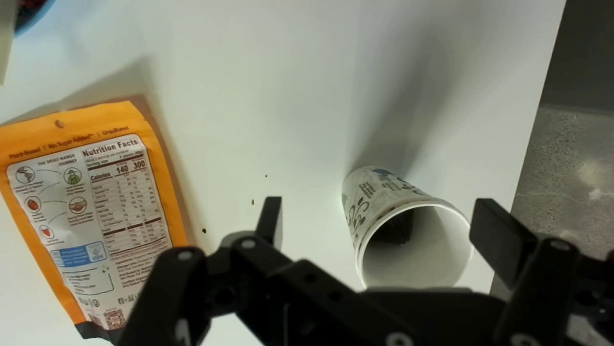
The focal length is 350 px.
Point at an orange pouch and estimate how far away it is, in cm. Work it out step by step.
Position in the image: (88, 193)
Edges: (26, 243), (176, 203)
Size in the image = sqrt((176 - 26)^2 + (243 - 203)^2) = 155 px
Physical size ≈ 13.7 cm
Distance = focal length * physical size / size in the image = 350 * 13.7 / 155 = 30.9 cm
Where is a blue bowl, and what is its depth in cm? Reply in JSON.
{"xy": [22, 28], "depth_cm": 22.4}
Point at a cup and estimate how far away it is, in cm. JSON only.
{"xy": [408, 226], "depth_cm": 32.6}
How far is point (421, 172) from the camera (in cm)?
37.2
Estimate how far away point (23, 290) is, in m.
0.354
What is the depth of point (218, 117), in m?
0.324
